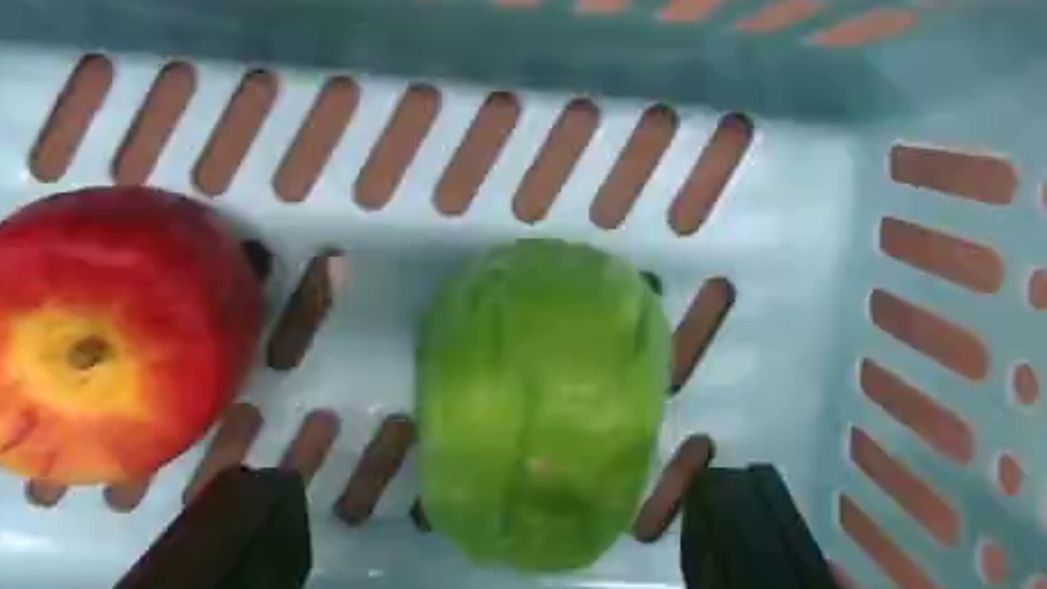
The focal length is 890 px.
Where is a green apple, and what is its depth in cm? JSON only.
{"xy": [541, 404], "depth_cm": 18.2}
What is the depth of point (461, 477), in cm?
18.9
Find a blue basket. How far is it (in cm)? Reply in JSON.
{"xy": [69, 120], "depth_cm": 23.5}
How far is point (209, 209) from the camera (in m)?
0.23
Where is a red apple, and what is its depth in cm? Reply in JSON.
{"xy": [88, 333], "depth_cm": 18.5}
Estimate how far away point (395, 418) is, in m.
0.25
